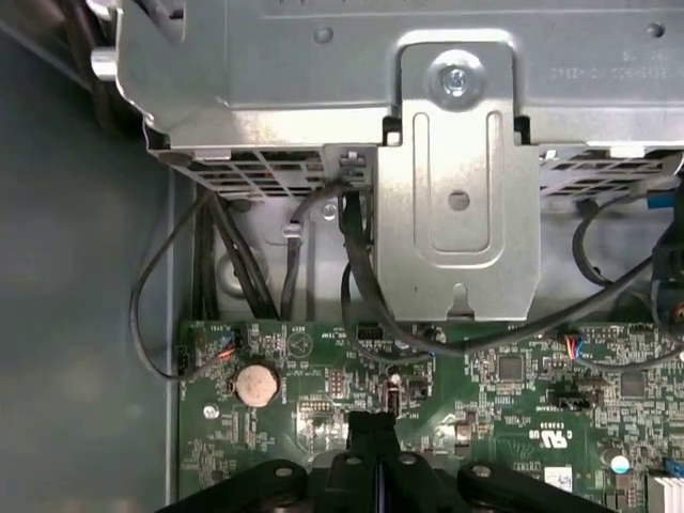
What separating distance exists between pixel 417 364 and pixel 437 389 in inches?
0.60

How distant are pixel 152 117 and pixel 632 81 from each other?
0.479 feet

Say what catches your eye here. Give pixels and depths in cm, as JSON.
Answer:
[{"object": "round coin battery", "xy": [258, 383], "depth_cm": 20.2}, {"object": "grey metal drive cage", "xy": [449, 160], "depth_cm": 12.7}]

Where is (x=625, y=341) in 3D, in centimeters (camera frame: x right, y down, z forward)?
(13.8, 3.9, 20.3)

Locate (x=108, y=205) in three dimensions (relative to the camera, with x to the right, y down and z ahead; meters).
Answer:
(-0.084, -0.020, 0.154)

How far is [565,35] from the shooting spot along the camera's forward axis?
12.7cm

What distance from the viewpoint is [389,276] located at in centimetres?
12.6

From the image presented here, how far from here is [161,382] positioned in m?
0.197

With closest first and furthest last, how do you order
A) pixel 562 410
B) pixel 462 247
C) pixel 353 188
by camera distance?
pixel 462 247
pixel 353 188
pixel 562 410

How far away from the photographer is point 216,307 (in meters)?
0.227

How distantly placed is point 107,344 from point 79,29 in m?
0.103

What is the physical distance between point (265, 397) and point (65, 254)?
110 millimetres

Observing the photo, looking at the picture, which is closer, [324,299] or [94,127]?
[94,127]

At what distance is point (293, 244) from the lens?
22.4 cm

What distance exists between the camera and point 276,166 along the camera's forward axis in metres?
0.157

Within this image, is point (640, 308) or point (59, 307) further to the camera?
point (640, 308)

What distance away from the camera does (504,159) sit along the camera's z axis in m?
0.126

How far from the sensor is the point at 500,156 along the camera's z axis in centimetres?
12.6
